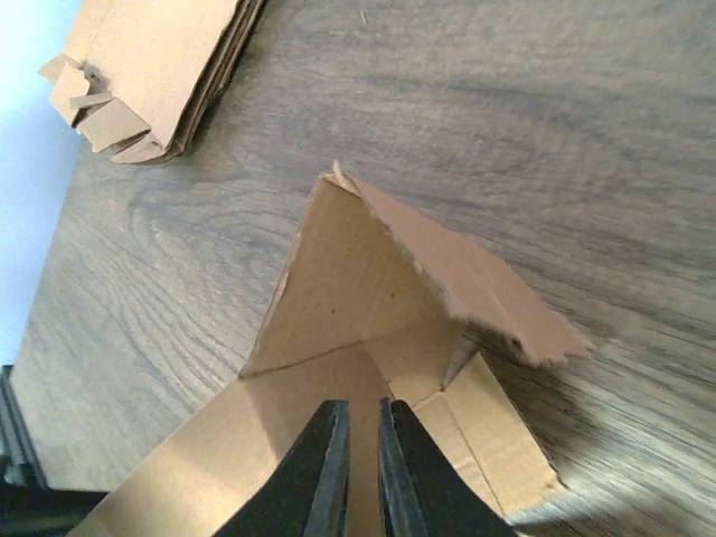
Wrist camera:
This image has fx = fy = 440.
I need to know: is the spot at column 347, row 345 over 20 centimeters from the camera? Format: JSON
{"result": false}
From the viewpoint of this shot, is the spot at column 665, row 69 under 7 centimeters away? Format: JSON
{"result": false}
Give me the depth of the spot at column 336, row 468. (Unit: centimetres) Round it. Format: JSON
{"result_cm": 6}
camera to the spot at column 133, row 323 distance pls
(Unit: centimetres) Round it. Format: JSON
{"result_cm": 36}
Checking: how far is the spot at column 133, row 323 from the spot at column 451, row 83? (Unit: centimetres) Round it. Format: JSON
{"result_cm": 31}
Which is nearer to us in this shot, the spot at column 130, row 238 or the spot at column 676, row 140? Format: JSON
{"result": "spot at column 676, row 140"}
